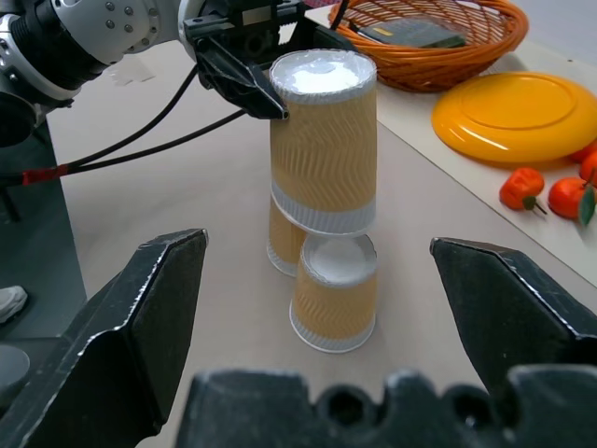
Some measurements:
**Question:** Depth to the spot at (451,183), please.
**Answer:** 41.4 cm

**Question:** Depth to the spot at (545,318), please.
**Answer:** 6.2 cm

**Question:** Let me know the depth of the spot at (113,260).
**Answer:** 34.4 cm

**Question:** Distance of the spot at (255,315) relative to the spot at (113,260)?
**Answer:** 14.8 cm

**Question:** Say which is more distant from the camera: the spot at (501,162) or the spot at (527,75).
**Answer:** the spot at (527,75)

